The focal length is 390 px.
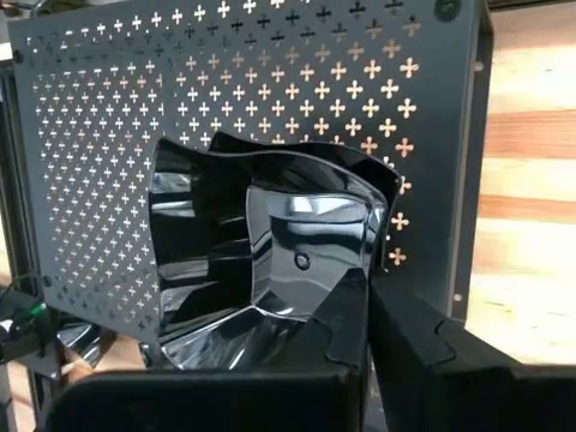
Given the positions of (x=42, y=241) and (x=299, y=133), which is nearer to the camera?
(x=299, y=133)

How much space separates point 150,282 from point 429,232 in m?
0.185

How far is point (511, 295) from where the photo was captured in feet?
0.872

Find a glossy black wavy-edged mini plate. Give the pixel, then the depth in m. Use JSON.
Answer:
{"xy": [262, 259], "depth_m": 0.138}

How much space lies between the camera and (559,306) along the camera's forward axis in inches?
9.84

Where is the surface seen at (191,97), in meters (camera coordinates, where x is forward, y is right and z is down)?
(0.218, -0.052, -0.064)

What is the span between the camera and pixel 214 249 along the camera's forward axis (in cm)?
14.5

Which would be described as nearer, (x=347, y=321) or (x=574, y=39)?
(x=347, y=321)

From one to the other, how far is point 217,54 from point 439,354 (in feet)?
0.615

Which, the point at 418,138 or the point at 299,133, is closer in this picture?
the point at 418,138

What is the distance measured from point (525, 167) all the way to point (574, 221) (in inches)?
1.89

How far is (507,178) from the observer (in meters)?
0.255

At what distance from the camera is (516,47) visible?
0.239m

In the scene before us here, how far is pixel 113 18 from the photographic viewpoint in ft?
0.783

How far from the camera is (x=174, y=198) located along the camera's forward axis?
0.145 meters

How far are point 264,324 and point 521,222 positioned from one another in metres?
0.213

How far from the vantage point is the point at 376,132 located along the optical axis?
0.540ft

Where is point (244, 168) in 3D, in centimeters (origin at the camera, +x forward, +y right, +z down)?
(13.6, -1.4, -1.6)
